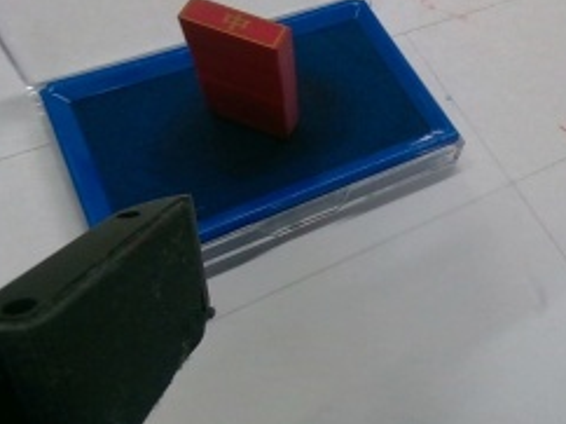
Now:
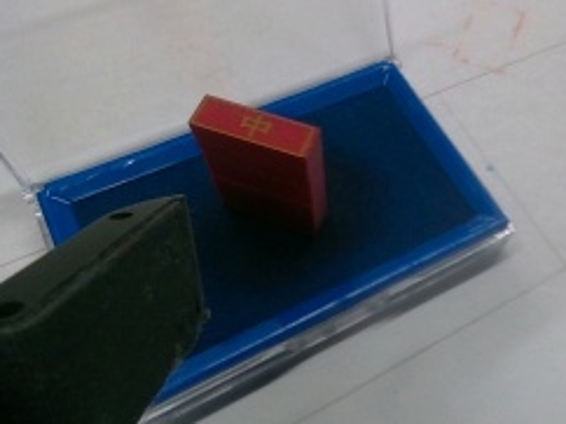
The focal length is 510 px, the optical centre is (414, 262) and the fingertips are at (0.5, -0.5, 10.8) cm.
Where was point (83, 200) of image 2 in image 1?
[83, 99]
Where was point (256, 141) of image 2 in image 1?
[235, 33]
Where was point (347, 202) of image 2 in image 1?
[317, 114]
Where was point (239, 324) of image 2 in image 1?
[215, 207]
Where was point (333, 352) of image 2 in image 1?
[297, 242]
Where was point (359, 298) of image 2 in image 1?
[321, 192]
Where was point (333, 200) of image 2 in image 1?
[304, 111]
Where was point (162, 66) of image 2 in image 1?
out of view
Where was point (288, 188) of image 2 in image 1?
[263, 84]
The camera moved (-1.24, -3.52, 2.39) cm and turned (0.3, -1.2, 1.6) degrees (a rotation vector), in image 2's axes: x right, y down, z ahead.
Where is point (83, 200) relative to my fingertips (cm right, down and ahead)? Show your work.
Match in image 1: (83, 99)
Lens distortion: small
Corrected for the turn = (83, 99) rotated by (-0.3, 1.2, -1.6) degrees = (94, 113)
Disparity in y = 113 - 200 = -87 px
Pixels from centre = 113 - 262 = -149 px
Depth = (focal length * move down - pixels from centre * move ahead) / disparity = (510 * (-3.52) - (-149) * 2.39) / (-87) = (-1795.2 - (-356.11)) / (-87) = -1439.09 / (-87) = 16.5 cm
Right of the camera = (x - centre x) * depth / focal length = (83 - 414) * 16.5 / 510 = -10.7 cm
Down from the camera = (y - centre y) * depth / focal length = (200 - 262) * 16.5 / 510 = -2.0 cm
Offset = (right, down, depth) - fingertips = (-10.7, -2.0, 16.5) - (0.5, -0.5, 10.8) = (-11.2, -1.5, 5.7) cm
Between the fingers? no
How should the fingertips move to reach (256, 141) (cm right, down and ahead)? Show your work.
Match in image 1: (235, 33)
Lens distortion: small
Corrected for the turn = (235, 33) rotated by (-0.3, 1.2, -1.6) degrees = (241, 43)
Disparity in y = 43 - 141 = -98 px
Pixels from centre = 43 - 262 = -219 px
Depth = (focal length * move down - pixels from centre * move ahead) / disparity = (510 * (-3.52) - (-219) * 2.39) / (-98) = (-1795.2 - (-523.41)) / (-98) = -1271.79 / (-98) = 13.0 cm
Right of the camera = (x - centre x) * depth / focal length = (256 - 414) * 13.0 / 510 = -4.0 cm
Down from the camera = (y - centre y) * depth / focal length = (141 - 262) * 13.0 / 510 = -3.1 cm
Offset = (right, down, depth) - fingertips = (-4.0, -3.1, 13.0) - (0.5, -0.5, 10.8) = (-4.5, -2.6, 2.2) cm
Between the fingers? no
